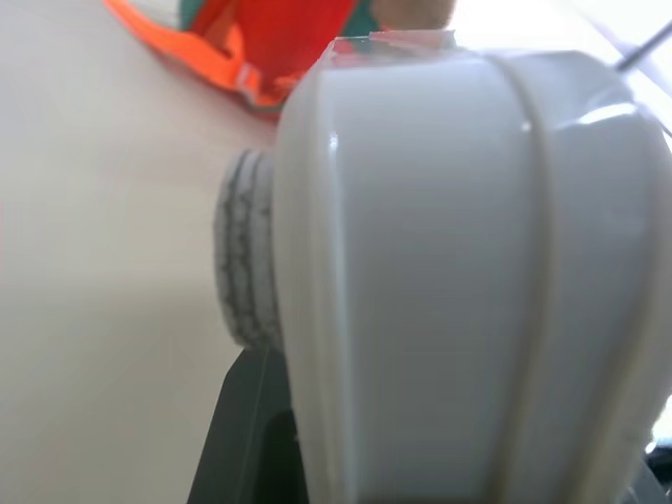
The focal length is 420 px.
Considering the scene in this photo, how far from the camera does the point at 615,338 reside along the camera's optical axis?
5.0 cm

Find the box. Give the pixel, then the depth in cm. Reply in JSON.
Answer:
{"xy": [463, 274], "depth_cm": 5.0}

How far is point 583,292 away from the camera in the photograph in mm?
49

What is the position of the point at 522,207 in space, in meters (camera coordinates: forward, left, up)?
(0.049, -0.022, 0.006)

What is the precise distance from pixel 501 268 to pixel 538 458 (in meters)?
0.026

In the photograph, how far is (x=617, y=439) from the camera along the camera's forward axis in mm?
52

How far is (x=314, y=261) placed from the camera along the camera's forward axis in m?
0.049

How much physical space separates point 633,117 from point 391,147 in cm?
2.9

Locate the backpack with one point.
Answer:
(274, 43)

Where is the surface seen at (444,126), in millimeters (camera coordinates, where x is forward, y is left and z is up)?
(52, -14, 16)

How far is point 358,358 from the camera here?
0.050m

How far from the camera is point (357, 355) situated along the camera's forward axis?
0.165ft

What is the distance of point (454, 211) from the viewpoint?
50mm

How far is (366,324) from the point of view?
5.0 cm

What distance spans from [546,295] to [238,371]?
49 mm
